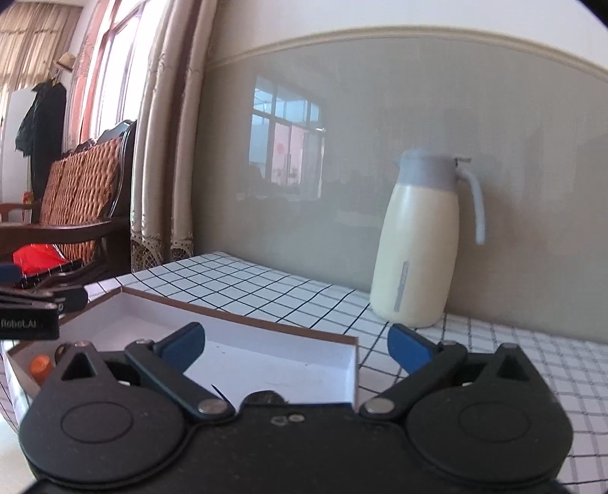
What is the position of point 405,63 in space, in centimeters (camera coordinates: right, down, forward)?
(21.5, -39.3, 43.9)

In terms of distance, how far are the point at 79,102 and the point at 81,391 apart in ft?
7.346

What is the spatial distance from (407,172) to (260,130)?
398 millimetres

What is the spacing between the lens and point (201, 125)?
2.407ft

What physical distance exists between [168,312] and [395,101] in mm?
539

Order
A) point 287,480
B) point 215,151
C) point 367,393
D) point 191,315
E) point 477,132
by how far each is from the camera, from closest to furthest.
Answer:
point 287,480 → point 367,393 → point 191,315 → point 477,132 → point 215,151

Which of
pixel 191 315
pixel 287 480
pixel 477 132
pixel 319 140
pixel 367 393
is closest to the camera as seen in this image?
pixel 287 480

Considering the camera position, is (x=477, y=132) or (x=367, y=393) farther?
(x=477, y=132)

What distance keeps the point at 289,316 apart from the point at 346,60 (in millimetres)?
537

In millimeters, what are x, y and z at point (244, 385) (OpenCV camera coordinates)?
(-56, 131, 271)

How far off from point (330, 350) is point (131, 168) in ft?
2.666

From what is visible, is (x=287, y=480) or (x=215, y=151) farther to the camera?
(x=215, y=151)

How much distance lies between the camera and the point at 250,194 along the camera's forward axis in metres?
0.683

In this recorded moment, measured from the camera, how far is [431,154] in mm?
367

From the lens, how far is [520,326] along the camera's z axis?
0.414 meters

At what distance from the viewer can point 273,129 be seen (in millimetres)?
620

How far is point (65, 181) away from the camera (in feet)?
3.755

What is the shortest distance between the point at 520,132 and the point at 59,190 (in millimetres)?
2017

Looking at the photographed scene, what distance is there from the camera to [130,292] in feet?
1.156

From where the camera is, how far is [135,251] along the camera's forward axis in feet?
2.391

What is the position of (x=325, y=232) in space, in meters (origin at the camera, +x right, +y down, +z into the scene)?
(0.058, -0.057, 0.599)

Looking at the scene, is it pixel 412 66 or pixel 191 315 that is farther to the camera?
pixel 412 66

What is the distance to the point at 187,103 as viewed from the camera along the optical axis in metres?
0.633
